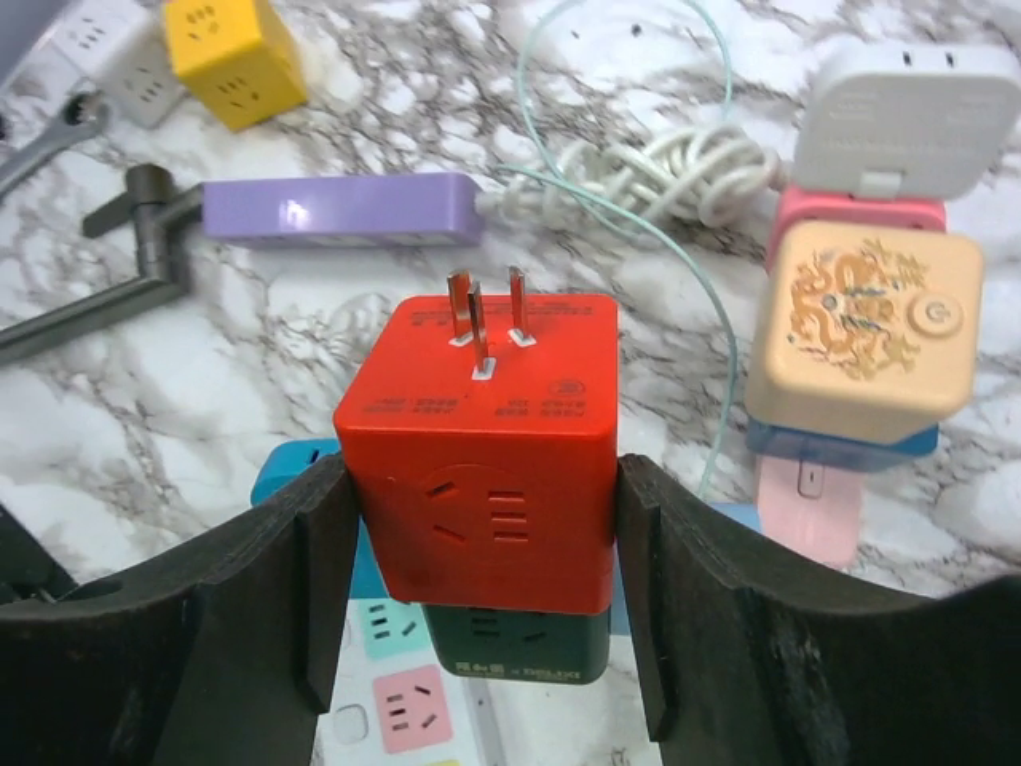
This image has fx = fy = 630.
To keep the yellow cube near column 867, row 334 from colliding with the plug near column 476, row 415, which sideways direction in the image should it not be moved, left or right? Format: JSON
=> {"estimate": "left"}
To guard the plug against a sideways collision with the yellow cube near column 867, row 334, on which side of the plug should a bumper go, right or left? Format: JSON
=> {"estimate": "right"}
